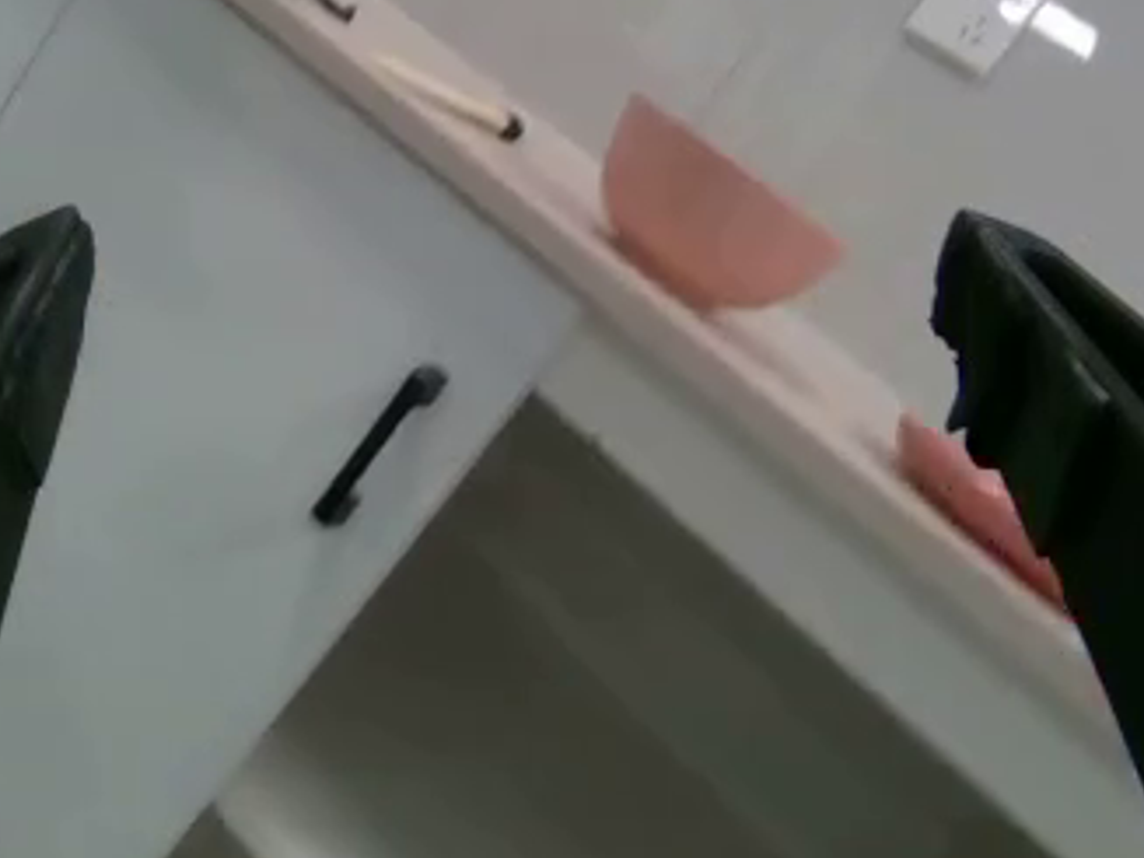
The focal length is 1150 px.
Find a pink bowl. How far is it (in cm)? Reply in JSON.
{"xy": [708, 232], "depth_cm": 56.5}
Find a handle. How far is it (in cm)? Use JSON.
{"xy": [428, 379], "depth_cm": 56.2}
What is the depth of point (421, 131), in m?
0.574
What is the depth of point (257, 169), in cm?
63.4
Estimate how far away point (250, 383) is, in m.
0.625
